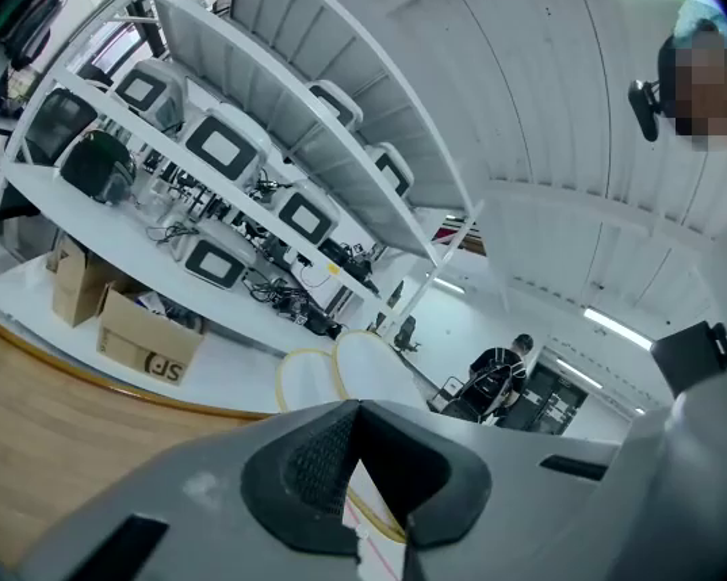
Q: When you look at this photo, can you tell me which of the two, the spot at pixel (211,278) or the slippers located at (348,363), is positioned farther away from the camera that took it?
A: spot at pixel (211,278)
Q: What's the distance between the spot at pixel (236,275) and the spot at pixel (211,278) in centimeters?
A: 10.8
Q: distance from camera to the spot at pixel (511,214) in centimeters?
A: 215.7
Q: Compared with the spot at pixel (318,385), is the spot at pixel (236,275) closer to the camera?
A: no
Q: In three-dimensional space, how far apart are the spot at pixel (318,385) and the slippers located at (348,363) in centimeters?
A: 4.6
